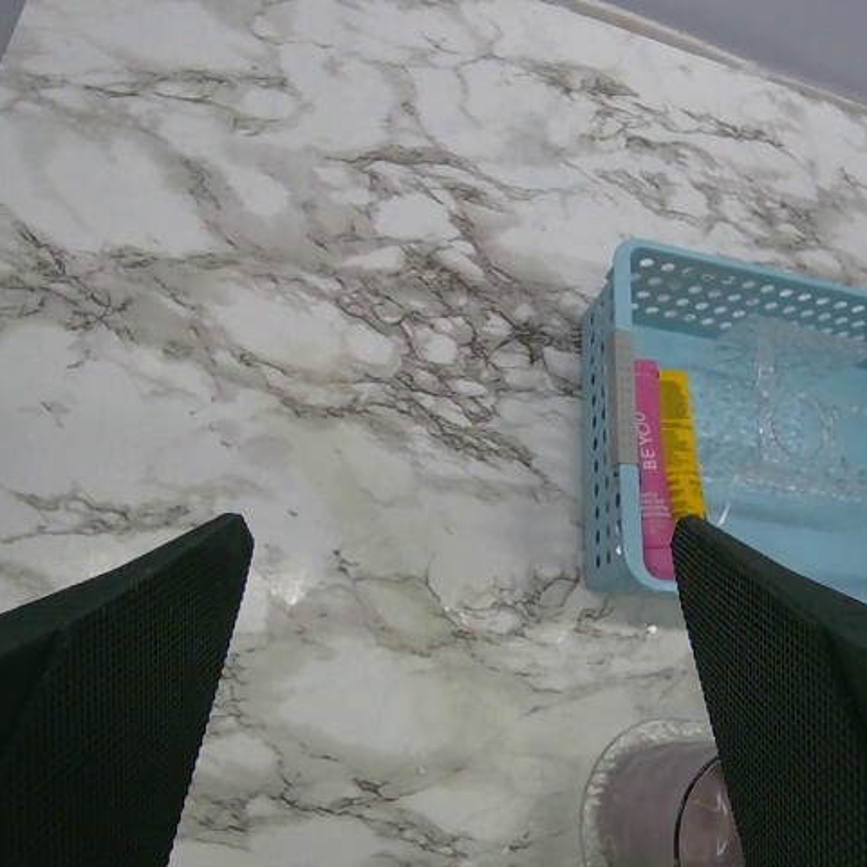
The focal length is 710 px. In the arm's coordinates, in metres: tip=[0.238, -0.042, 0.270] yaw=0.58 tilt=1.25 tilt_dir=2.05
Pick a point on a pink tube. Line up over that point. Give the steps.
Pink tube: pixel (656, 497)
Going straight down, the gripper lands at: (333, 642)
Gap right in the picture ≈ 0.183 m
Gap up in the picture ≈ 0.087 m
Picture right, in the arm's axes = (cos(yaw), sin(yaw)) = (cos(0.58), sin(0.58)) = (0.836, 0.548)
Picture up, in the arm's axes = (-sin(yaw), cos(yaw)) = (-0.548, 0.836)
Move = gap right × picture right + gap up × picture up = 0.183 × (0.836, 0.548) + 0.087 × (-0.548, 0.836) = (0.105, 0.173) m
New position = tip + move = (0.238, -0.042) + (0.105, 0.173) = (0.343, 0.131) m
Length of the move = √(0.105² + 0.173²) = 0.202 m
Lined up already (within 0.02 m)? 0.202 ≥ 0.02, so no
